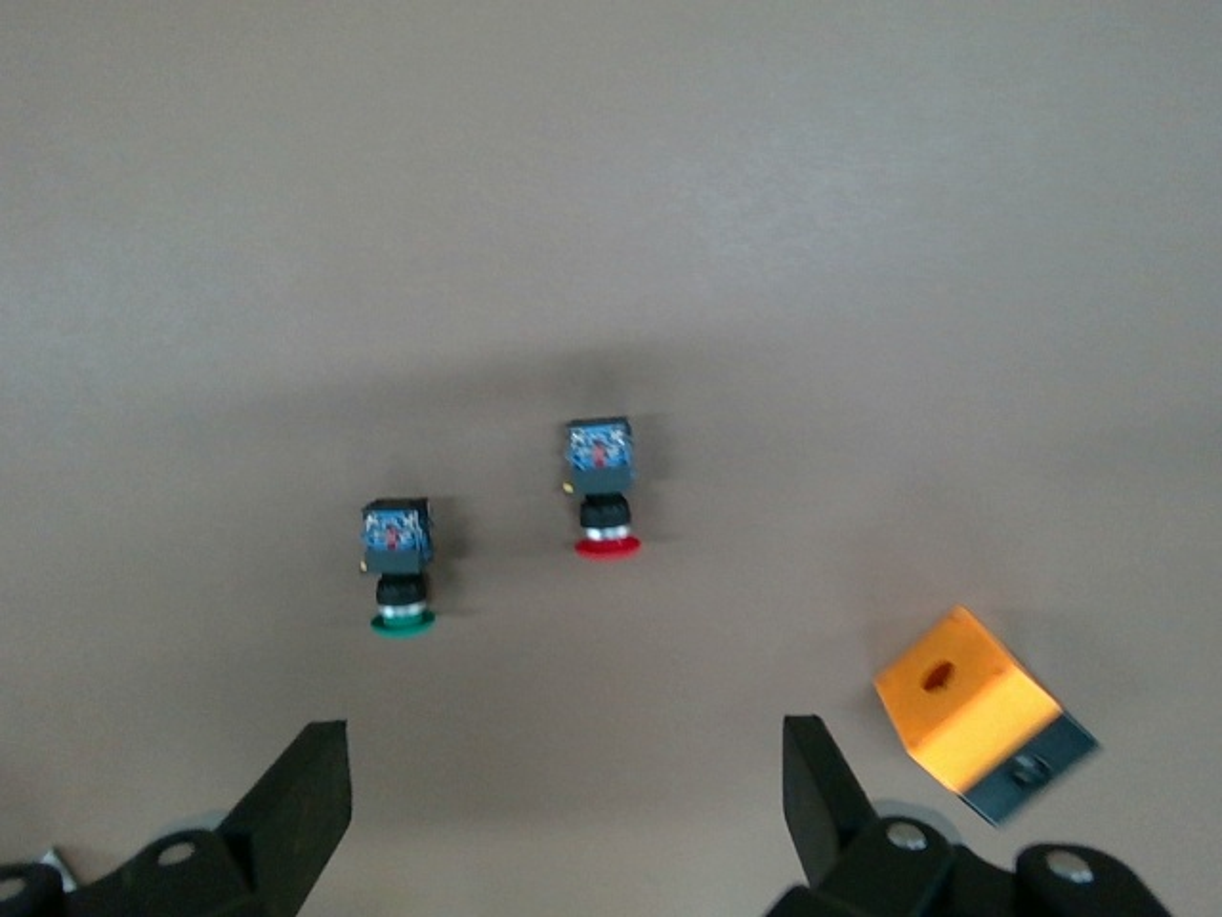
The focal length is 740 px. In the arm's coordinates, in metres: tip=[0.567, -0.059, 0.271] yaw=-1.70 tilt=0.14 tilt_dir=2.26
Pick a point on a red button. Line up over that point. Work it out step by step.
Red button: at (600, 490)
Going straight down, the gripper lands at: (638, 461)
Error right in the picture ≈ -0.020 m
Error up in the picture ≈ -0.011 m
Picture right, in the arm's axes = (cos(yaw), sin(yaw)) = (cos(-1.70), sin(-1.70)) = (-0.129, -0.992)
Picture up, in the arm's axes = (-sin(yaw), cos(yaw)) = (0.992, -0.129)
Move = error right * picture right + error up * picture up = -0.020 * (-0.129, -0.992) + (-0.011) * (0.992, -0.129) = (-0.008, 0.021) m
Target = tip + move = (0.567, -0.059) + (-0.008, 0.021) = (0.559, -0.038) m
Length of the move = sqrt((-0.008)^2 + 0.021^2) = 0.022 m
Lined up already (within 0.02 m)? 0.022 >= 0.02, so no
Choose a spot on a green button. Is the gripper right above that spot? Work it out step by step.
Green button: at (394, 566)
Going straight down, the gripper lands at: (638, 461)
Error right in the picture ≈ -0.141 m
Error up in the picture ≈ -0.059 m
Picture right, in the arm's axes = (cos(yaw), sin(yaw)) = (cos(-1.70), sin(-1.70)) = (-0.129, -0.992)
Picture up, in the arm's axes = (-sin(yaw), cos(yaw)) = (0.992, -0.129)
Move = error right * picture right + error up * picture up = -0.141 * (-0.129, -0.992) + (-0.059) * (0.992, -0.129) = (-0.040, 0.147) m
Target = tip + move = (0.567, -0.059) + (-0.040, 0.147) = (0.527, 0.088) m
Length of the move = sqrt((-0.040)^2 + 0.147^2) = 0.152 m
Lined up (within 0.02 m)? 0.152 >= 0.02, so no
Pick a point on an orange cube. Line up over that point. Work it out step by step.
Orange cube: at (965, 696)
Going straight down, the gripper lands at: (638, 461)
Error right in the picture ≈ 0.173 m
Error up in the picture ≈ -0.110 m
Picture right, in the arm's axes = (cos(yaw), sin(yaw)) = (cos(-1.70), sin(-1.70)) = (-0.129, -0.992)
Picture up, in the arm's axes = (-sin(yaw), cos(yaw)) = (0.992, -0.129)
Move = error right * picture right + error up * picture up = 0.173 * (-0.129, -0.992) + (-0.110) * (0.992, -0.129) = (-0.131, -0.157) m
Target = tip + move = (0.567, -0.059) + (-0.131, -0.157) = (0.436, -0.216) m
Length of the move = sqrt((-0.131)^2 + (-0.157)^2) = 0.204 m
Lined up already (within 0.02 m)? 0.204 >= 0.02, so no
